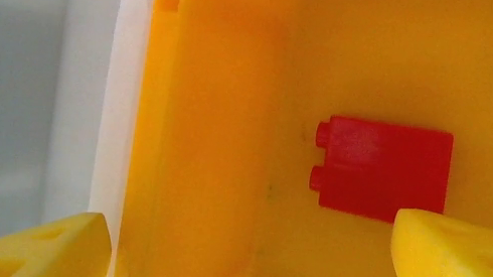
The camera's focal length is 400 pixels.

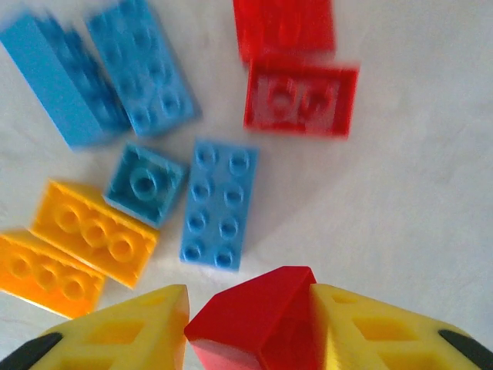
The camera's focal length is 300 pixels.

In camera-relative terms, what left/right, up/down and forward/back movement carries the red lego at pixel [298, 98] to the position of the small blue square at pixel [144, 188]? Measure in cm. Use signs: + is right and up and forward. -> -7.6, -4.1, 1.6
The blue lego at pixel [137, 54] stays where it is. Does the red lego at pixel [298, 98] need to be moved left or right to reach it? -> left
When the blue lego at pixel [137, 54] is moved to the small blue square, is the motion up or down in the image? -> down
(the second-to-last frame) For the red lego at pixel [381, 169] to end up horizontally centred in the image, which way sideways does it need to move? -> left
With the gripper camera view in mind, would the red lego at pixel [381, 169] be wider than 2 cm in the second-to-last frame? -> yes
